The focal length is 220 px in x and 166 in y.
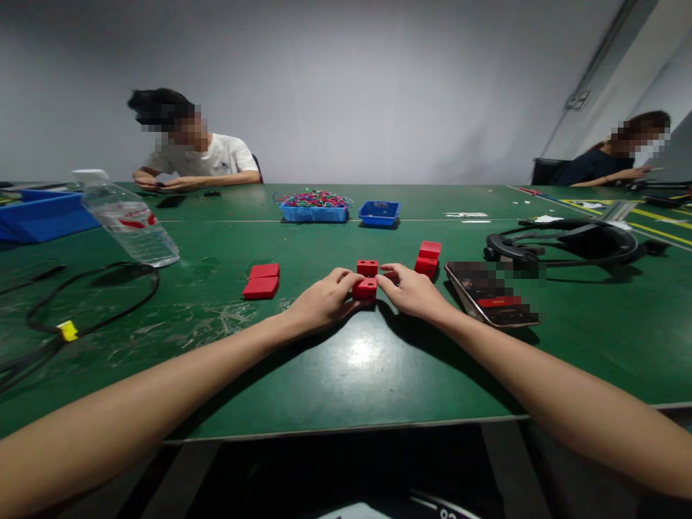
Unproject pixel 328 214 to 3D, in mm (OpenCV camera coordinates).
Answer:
(-51, -181, 678)

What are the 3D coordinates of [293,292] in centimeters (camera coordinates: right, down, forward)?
(-8.8, 7.5, 40.4)

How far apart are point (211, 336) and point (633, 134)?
260.1 centimetres

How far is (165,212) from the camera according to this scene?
83.5cm

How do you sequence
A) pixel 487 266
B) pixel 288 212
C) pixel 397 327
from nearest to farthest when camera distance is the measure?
pixel 397 327, pixel 487 266, pixel 288 212

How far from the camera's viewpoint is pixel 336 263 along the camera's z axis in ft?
1.58

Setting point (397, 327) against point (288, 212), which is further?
point (288, 212)

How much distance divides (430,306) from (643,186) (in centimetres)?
202.8

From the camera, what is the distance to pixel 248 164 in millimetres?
1260

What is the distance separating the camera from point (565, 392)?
6.79 inches

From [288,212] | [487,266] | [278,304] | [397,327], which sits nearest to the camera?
[397,327]

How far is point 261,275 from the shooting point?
421 millimetres

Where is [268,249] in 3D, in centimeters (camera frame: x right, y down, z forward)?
(-17.9, -3.4, 55.0)

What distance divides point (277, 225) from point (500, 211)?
78.6 centimetres

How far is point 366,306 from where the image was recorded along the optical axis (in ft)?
1.13

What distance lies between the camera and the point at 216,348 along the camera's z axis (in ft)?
0.83

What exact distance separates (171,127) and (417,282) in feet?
5.33

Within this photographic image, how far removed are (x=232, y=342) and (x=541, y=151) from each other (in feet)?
13.51

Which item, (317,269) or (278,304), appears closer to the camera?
(278,304)

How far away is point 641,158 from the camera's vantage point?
1.96 m

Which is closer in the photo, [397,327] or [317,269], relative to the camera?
[397,327]

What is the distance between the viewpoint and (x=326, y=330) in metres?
0.30

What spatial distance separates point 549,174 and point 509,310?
2.11m
